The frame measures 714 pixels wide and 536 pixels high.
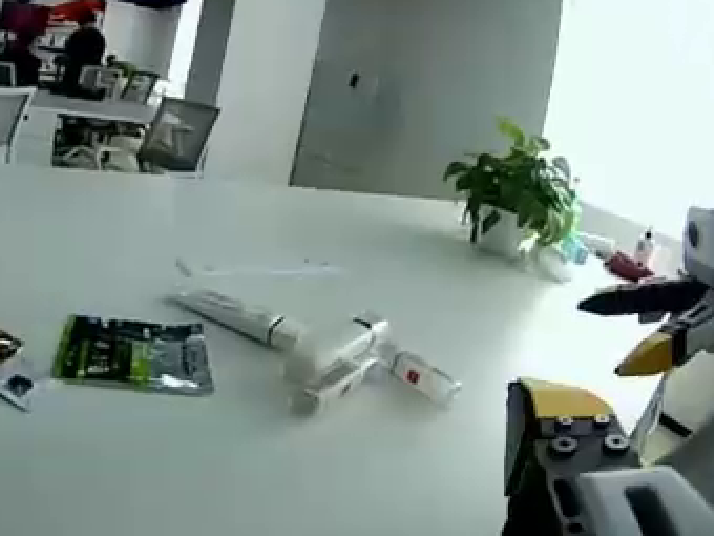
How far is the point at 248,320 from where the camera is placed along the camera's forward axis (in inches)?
20.44

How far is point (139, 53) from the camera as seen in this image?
15.404 ft

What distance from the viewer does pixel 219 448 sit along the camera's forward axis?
1.130 feet

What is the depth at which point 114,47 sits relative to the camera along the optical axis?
14.658 ft

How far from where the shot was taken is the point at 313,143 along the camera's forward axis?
13.153 ft

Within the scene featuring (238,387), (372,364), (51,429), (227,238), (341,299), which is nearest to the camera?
(51,429)

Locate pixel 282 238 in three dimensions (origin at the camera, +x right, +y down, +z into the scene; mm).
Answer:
(-152, -60, 896)

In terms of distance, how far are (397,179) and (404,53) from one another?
3.328ft

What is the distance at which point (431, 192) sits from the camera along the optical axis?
10.376 ft

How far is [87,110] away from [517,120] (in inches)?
104.92

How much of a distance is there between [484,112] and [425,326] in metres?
2.50

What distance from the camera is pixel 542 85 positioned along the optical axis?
8.073 feet

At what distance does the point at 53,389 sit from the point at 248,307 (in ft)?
0.85

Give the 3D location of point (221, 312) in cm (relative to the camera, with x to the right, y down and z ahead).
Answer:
(-16.4, 5.7, 52.7)

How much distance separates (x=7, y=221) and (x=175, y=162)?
1.69 meters

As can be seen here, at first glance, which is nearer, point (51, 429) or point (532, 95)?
point (51, 429)

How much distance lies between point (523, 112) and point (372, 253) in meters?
2.14

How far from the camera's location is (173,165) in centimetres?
213.6

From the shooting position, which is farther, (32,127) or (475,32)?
(475,32)

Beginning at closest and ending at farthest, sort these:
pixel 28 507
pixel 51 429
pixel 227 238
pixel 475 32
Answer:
pixel 28 507 < pixel 51 429 < pixel 227 238 < pixel 475 32

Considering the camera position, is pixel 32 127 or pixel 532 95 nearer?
pixel 32 127

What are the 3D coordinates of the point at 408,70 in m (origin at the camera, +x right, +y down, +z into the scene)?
(0.461, -1.505, 3.225)

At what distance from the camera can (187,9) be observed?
15.039 feet
